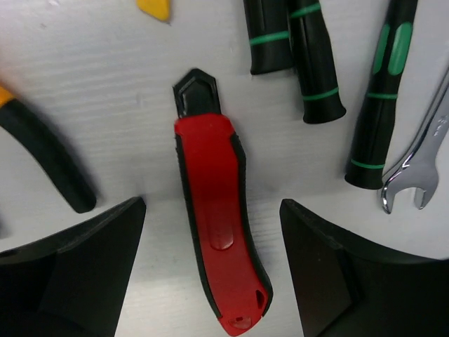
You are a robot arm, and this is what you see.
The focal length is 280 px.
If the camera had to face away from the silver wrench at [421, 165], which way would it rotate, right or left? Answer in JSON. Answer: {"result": "left"}
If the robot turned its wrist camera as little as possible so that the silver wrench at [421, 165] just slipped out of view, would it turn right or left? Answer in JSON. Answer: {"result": "left"}
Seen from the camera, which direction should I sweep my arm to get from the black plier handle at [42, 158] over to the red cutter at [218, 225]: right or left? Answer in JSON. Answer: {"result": "right"}
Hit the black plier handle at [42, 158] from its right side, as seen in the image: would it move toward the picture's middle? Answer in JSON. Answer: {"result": "no"}
